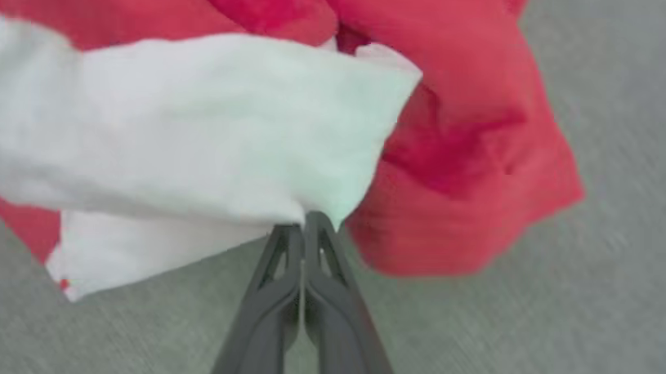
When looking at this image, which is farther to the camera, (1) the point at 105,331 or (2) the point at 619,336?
(2) the point at 619,336

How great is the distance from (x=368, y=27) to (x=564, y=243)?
0.125m

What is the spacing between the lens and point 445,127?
0.143 metres

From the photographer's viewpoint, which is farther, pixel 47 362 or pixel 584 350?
pixel 584 350

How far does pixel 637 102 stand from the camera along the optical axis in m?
0.208

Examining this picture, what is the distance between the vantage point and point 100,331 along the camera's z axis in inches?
5.73

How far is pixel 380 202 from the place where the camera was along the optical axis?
0.470 feet

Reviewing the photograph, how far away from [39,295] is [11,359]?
0.089 ft

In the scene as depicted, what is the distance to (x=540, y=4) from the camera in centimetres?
20.3

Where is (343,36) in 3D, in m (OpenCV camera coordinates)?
(0.004, -0.056, 0.150)

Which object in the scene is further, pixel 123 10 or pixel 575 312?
pixel 575 312

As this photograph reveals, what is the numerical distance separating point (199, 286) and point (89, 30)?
0.099 meters

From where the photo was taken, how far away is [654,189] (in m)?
0.200

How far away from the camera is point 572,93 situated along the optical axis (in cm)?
19.7

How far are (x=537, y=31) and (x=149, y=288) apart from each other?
8.14 inches

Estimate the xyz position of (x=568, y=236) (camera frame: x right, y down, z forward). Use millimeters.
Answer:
(102, 21, 184)

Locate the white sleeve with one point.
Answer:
[162,122]

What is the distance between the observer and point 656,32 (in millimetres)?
223
